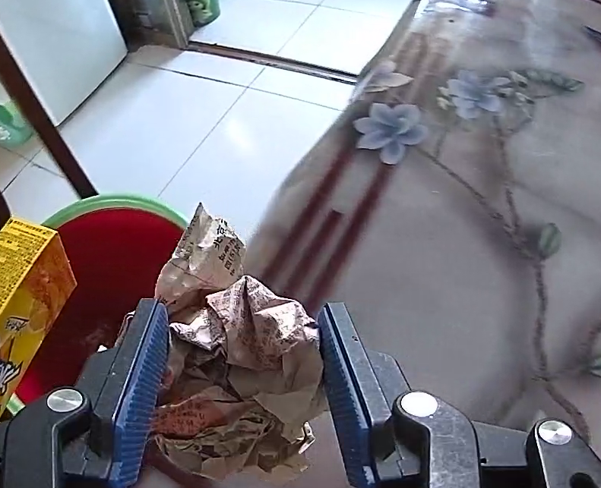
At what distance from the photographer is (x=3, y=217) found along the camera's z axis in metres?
0.49

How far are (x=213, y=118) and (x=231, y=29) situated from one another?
53.1 cm

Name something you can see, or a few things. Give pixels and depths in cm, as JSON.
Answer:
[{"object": "bench", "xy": [500, 211], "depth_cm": 31.4}, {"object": "white tiled floor", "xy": [235, 128], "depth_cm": 143.9}]

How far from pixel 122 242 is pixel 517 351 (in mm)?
403

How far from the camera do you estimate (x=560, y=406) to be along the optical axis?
0.24 meters

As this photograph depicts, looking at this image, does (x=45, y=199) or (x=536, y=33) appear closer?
(x=536, y=33)

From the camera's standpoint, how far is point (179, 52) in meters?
1.70

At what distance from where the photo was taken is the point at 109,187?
135.4 centimetres

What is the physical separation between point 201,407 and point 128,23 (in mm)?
1979

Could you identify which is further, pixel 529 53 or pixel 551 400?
pixel 529 53

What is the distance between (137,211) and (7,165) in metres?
1.37

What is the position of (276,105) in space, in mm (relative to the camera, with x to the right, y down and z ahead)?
(-72, -446, 1474)

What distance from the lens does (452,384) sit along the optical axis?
256mm

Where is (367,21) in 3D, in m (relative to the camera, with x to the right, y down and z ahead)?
(0.287, -0.870, 1.704)

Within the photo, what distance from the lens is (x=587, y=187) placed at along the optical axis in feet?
1.04

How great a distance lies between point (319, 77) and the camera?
153.6 cm

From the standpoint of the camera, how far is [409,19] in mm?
446

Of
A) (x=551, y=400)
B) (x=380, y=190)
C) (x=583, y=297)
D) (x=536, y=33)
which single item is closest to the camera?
(x=551, y=400)
